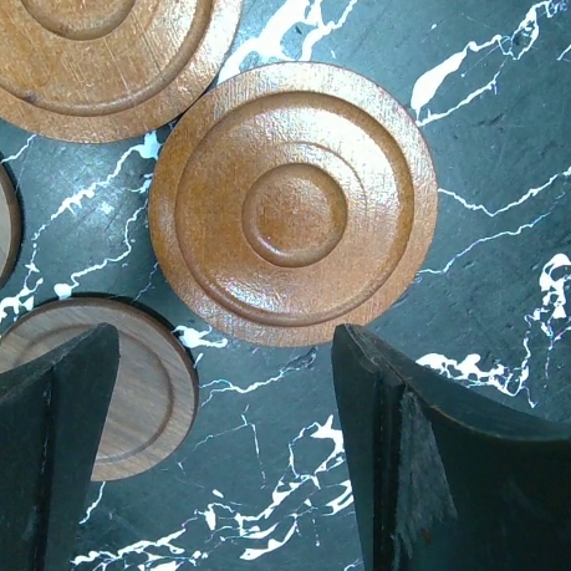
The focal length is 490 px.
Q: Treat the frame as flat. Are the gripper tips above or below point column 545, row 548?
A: above
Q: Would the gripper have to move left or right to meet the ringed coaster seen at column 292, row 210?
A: right
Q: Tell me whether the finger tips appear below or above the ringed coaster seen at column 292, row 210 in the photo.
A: below
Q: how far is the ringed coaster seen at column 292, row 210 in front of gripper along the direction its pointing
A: 0.058 metres
